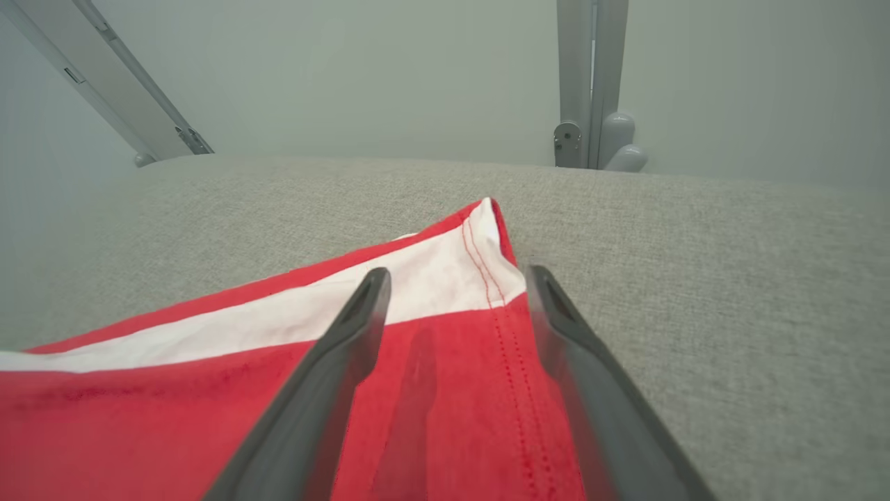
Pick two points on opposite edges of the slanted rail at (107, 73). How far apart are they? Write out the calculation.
Physical span ≈ 15.0 cm
Opposite edges: (83, 96), (131, 53)
Span in pixels = sqrt((131 - 83)^2 + (96 - 53)^2) = 64 px
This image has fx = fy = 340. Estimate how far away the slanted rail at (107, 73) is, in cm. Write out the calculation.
Depth = focal length * physical span / span in pixels = 340 * 15.0 / 64 = 79.7 cm
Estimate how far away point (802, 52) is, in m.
0.312
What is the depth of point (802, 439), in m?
0.090
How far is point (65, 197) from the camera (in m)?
0.724
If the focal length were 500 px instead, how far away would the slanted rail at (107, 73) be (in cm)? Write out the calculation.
Depth = focal length * physical span / span in pixels = 500 * 15.0 / 64 = 117.2 cm
